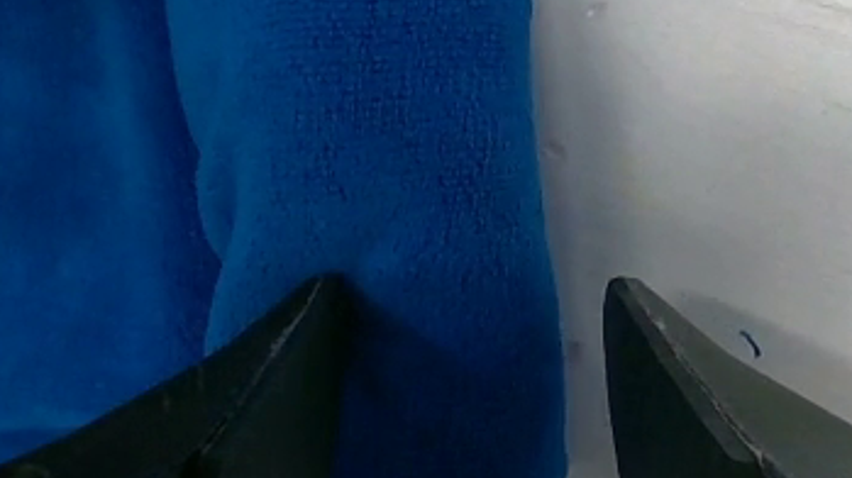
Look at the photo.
Which way, and how far, should the hand shift sideways to be centered on the blue cloth located at (74, 120)? -> Looks like 0.079 meters left.
